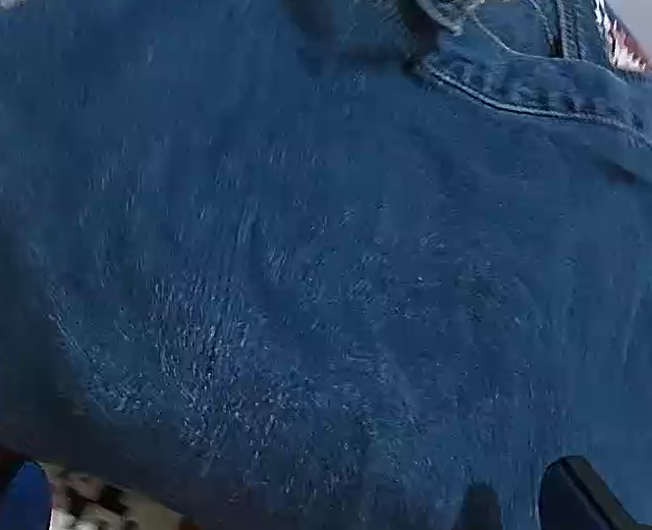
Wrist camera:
[request] At what distance from the camera does pixel <349, 480> appear (inches)? Number only.
[reply] 4.4
[request] I need the actual distance from pixel <349, 480> to pixel <572, 14>, not the on-screen one. I need it in inches. Number only.
[reply] 10.7
[request] How long would a straight line from pixel <241, 369> to pixel <473, 78> be (inches)? Number only.
[reply] 5.9
[request] Checking: how far is pixel <473, 78> from my camera right now (inches)? Number only.
[reply] 8.3
[request] What's the z-distance of pixel <572, 14> from the camera (inches)? Number only.
[reply] 11.0
